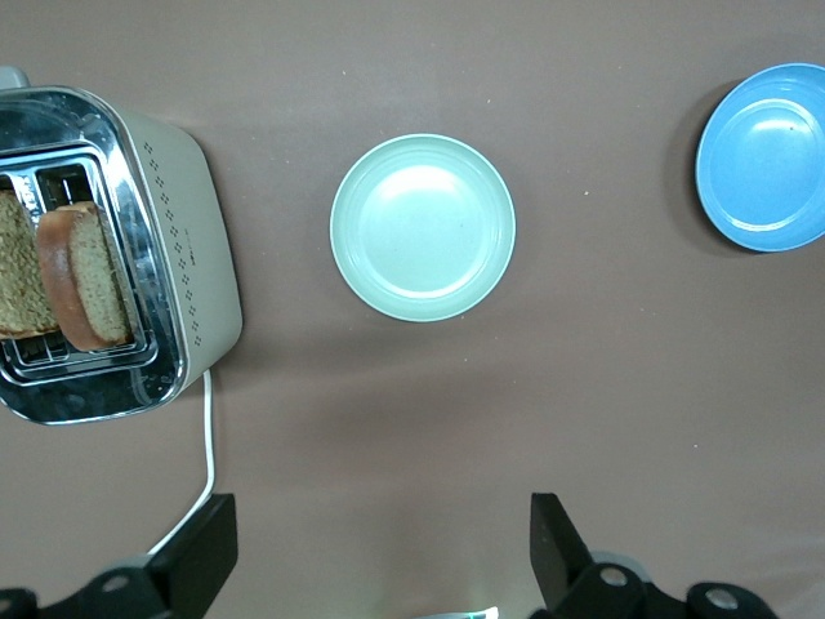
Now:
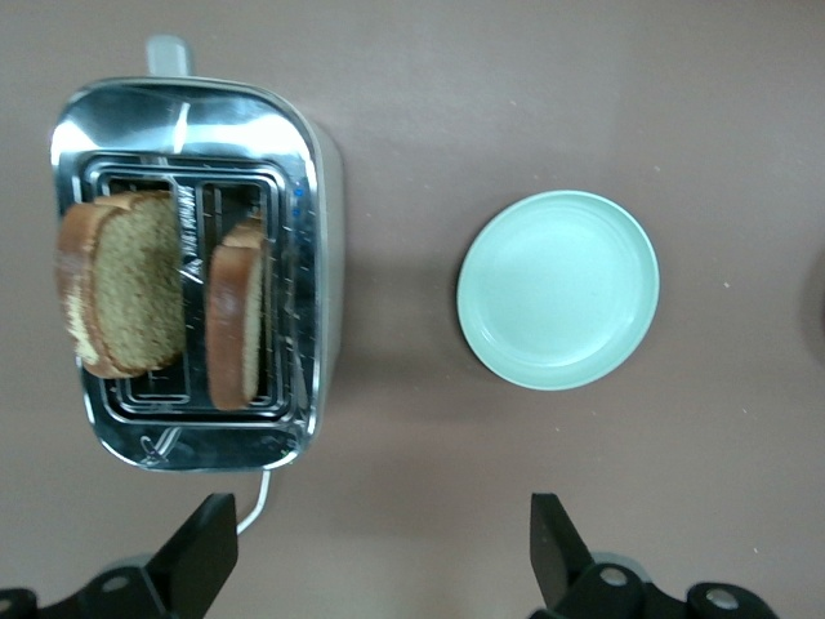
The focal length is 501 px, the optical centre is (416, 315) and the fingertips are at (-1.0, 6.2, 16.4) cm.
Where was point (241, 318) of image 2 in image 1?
[69, 264]
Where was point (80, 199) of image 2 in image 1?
out of view
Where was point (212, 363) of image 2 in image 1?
[53, 304]
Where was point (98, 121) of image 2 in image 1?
out of view
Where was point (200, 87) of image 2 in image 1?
[15, 92]
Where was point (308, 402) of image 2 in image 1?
[170, 341]
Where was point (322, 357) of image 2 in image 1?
[173, 300]
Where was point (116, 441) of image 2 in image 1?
[18, 404]
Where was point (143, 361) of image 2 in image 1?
[18, 325]
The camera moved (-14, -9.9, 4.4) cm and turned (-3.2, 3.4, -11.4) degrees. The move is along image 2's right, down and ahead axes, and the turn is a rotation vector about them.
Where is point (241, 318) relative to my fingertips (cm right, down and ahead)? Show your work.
Same point in image 1: (69, 264)
Lens distortion: small
Without the rotation = (69, 264) rotated by (3.2, -3.4, 11.4) degrees = (40, 158)
Disparity in x = 40 - 241 = -201 px
Pixels from centre = 40 - 416 = -376 px
Depth = (focal length × move right - pixels from centre × move ahead) / disparity = (501 × (-14) - (-376) × 4.4) / (-201) = (-7014 - (-1654.4)) / (-201) = -5359.6 / (-201) = 26.7 cm
Right of the camera = (x - centre x) × depth / focal length = (241 - 416) × 26.7 / 501 = -9.3 cm
Down from the camera = (y - centre y) × depth / focal length = (318 - 315) × 26.7 / 501 = 0.2 cm
Offset = (right, down, depth) - fingertips = (-9.3, 0.2, 26.7) - (-1.0, 6.2, 16.4) = (-8.3, -6.0, 10.3) cm
Between the fingers? no
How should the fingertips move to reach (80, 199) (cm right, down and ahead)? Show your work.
Same point in image 1: out of view, so can't triangulate
Depth by eye ≈ 28.0 cm
Right of the camera ≈ -19.0 cm
Down from the camera ≈ -6.6 cm
Offset = (right, down, depth) - fingertips = (-19.0, -6.6, 28.0) - (-1.0, 6.2, 16.4) = (-18.0, -12.8, 11.6) cm
Between the fingers? no
